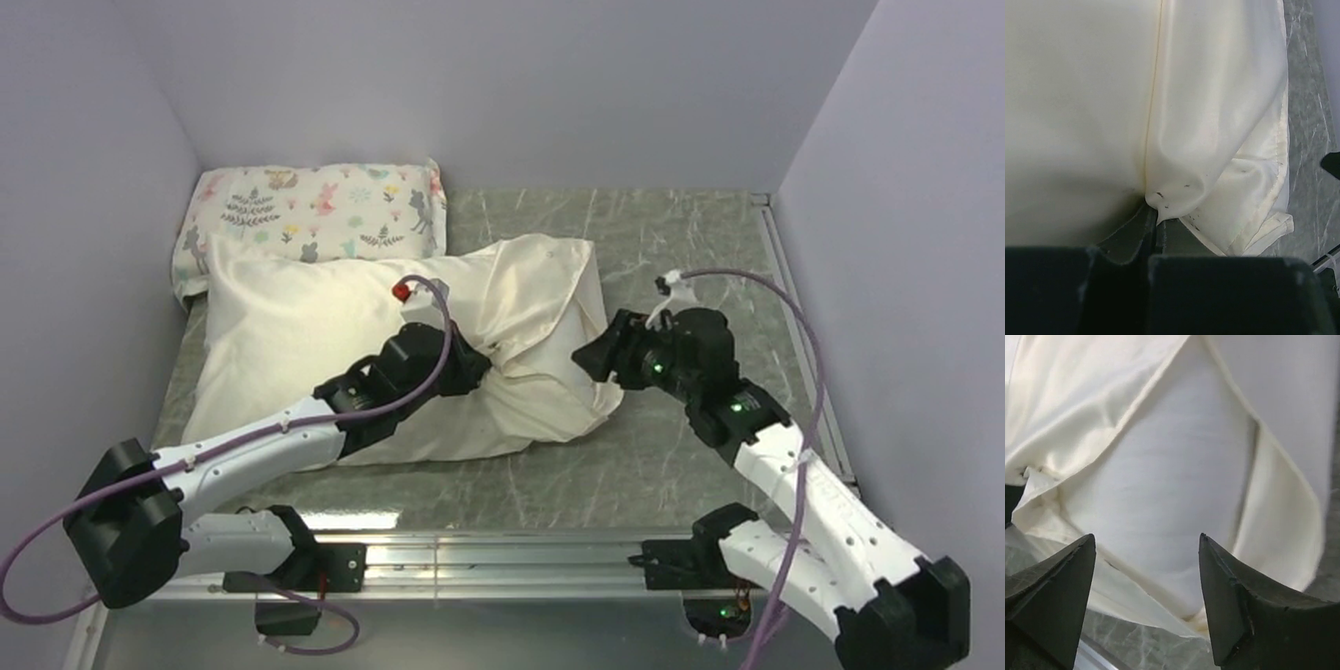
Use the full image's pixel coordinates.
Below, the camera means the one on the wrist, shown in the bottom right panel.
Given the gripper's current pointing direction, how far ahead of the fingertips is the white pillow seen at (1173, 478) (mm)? Approximately 57 mm.
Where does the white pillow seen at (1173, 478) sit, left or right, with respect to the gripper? Should be right.
